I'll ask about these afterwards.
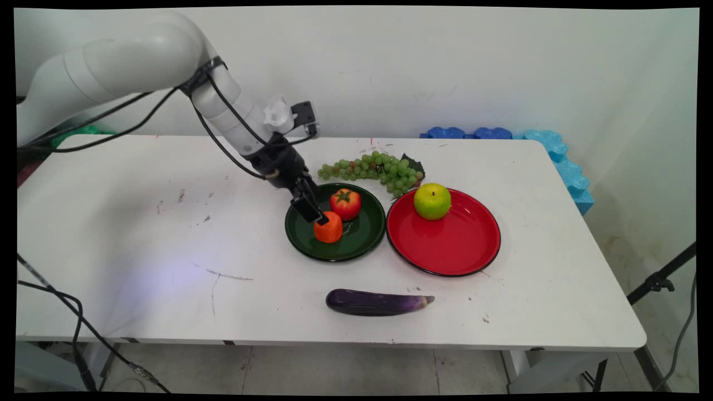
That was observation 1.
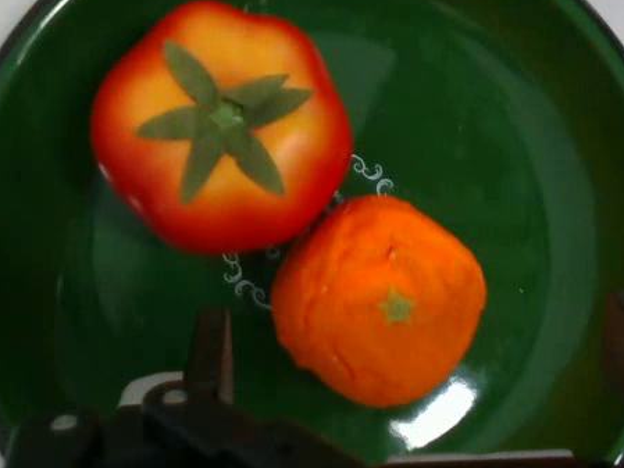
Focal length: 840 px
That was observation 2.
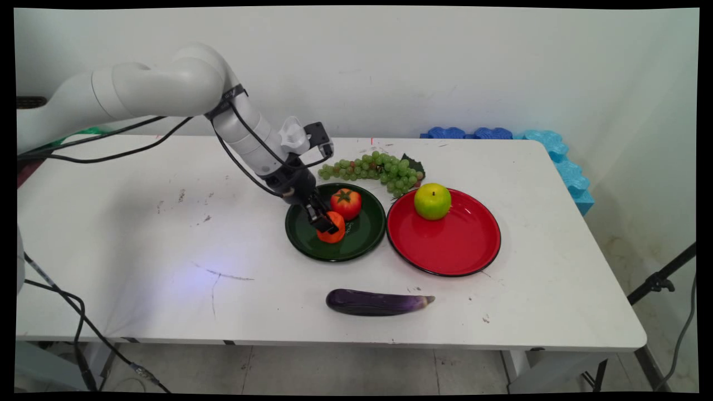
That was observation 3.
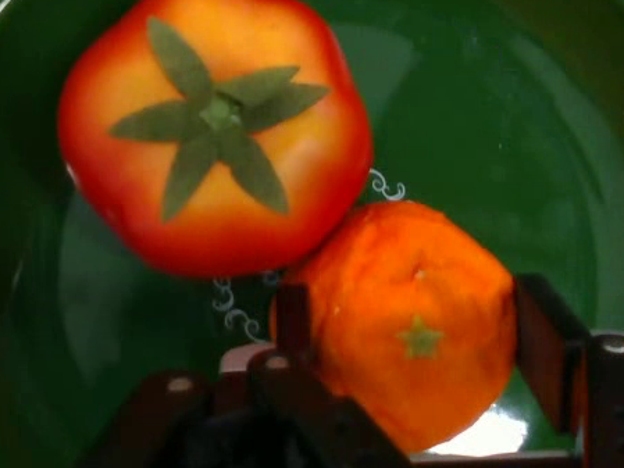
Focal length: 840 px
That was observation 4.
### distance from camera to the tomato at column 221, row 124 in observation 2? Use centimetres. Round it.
23

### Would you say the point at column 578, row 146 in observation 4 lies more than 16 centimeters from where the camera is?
yes

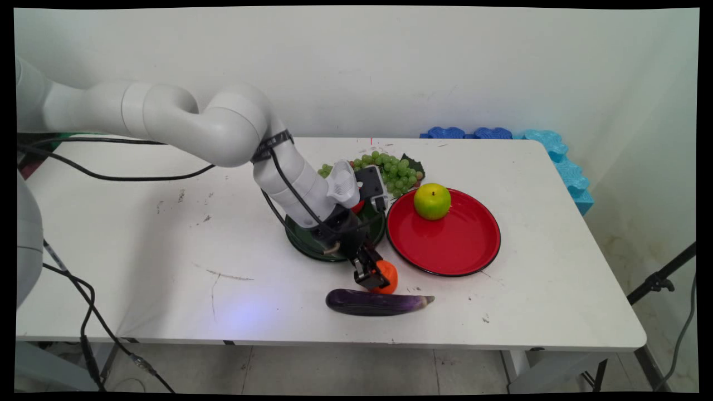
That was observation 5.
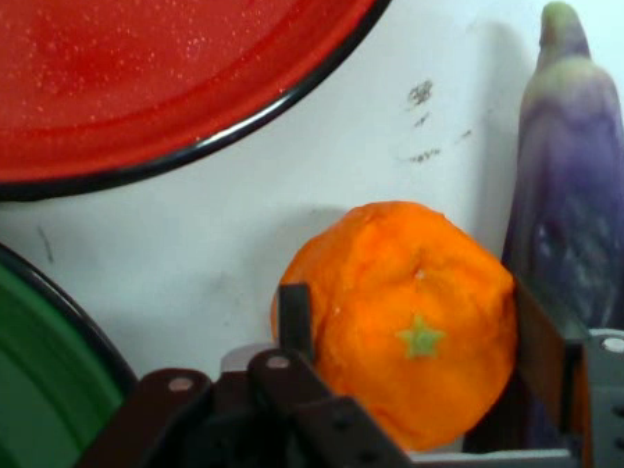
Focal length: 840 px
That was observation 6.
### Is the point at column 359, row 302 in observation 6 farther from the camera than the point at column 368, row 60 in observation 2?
no

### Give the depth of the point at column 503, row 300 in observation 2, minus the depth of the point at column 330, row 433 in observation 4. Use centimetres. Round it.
16

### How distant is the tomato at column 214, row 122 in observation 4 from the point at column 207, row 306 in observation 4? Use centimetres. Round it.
6

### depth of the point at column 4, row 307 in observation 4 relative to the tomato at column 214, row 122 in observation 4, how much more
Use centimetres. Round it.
3

